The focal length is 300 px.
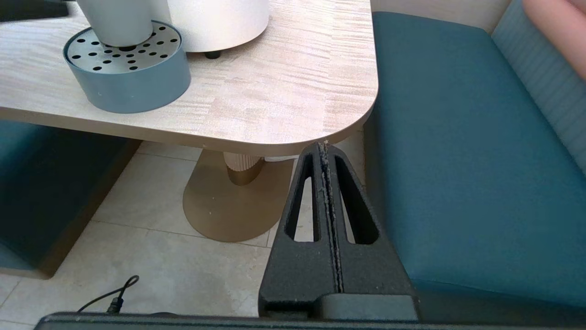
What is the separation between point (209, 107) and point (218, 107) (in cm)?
1.0

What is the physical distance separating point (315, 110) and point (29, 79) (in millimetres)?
345

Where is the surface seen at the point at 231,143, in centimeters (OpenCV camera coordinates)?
(-6.4, -2.3, 31.9)

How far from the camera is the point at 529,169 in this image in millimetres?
743

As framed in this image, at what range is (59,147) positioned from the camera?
2.721ft

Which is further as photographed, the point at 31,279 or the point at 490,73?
the point at 490,73

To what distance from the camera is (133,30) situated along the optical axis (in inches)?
12.85

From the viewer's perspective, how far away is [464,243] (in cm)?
59.6

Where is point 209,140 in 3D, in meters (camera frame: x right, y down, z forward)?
(-0.088, -0.026, 0.320)

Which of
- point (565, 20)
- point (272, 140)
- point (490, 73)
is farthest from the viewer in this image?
point (490, 73)

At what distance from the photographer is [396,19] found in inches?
49.31

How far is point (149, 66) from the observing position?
308 millimetres

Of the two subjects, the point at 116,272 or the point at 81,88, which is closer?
the point at 81,88

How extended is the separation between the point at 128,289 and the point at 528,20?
163.3cm

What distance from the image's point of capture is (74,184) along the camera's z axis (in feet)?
3.022

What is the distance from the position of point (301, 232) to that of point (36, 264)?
79.7 centimetres

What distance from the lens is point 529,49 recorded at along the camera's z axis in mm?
1029

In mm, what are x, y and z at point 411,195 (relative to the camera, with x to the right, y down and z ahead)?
(270, 68, 670)

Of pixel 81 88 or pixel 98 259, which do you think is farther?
pixel 98 259

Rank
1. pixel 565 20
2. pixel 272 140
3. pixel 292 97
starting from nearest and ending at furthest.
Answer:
pixel 272 140 → pixel 292 97 → pixel 565 20

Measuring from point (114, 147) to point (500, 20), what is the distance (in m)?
1.606

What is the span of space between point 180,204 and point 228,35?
2.837ft

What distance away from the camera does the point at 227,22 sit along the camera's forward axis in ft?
1.251
